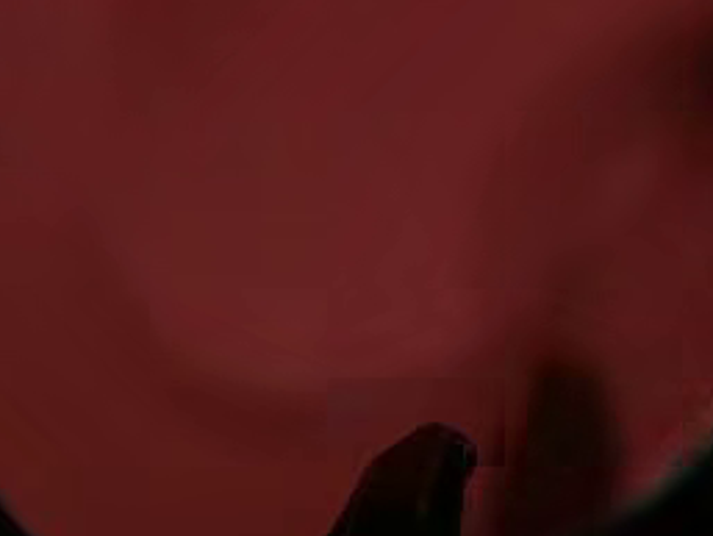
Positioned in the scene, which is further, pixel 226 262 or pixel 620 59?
pixel 226 262

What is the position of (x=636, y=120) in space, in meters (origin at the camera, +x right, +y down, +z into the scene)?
(0.039, -0.020, 0.153)

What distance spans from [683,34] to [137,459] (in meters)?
0.11

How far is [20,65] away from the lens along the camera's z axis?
253 mm

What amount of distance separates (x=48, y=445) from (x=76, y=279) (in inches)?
1.42

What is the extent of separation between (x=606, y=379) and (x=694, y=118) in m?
0.04

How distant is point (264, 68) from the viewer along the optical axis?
0.21m

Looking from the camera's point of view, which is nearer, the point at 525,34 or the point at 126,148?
the point at 525,34

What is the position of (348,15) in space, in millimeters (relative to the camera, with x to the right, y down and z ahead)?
(-1, -45, 202)

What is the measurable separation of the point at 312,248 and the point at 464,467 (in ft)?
0.31

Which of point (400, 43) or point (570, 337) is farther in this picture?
point (400, 43)

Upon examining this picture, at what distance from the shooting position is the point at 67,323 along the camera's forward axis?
223 mm

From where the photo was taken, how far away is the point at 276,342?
194mm

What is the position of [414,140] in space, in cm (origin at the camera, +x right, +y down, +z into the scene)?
(1.0, -2.0, 18.3)

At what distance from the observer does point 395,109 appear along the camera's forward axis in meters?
0.19

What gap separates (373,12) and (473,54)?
26 millimetres

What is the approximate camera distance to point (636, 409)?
12.3 centimetres

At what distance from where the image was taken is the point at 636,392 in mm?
125

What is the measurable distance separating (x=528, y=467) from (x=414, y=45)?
8.2 cm

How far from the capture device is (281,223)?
0.659 ft

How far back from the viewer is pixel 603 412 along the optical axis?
0.418 ft
